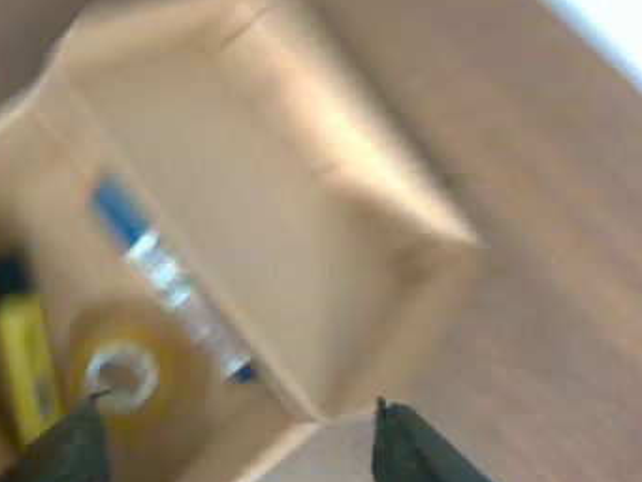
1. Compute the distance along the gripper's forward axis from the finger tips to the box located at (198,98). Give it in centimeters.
25.1 cm
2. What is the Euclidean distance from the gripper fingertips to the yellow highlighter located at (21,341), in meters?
0.273 m
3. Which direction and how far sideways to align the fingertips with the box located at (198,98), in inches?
left: 1.0 in
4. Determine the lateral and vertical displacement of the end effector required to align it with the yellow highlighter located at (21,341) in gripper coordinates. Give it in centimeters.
left: 12.4 cm, down: 13.5 cm
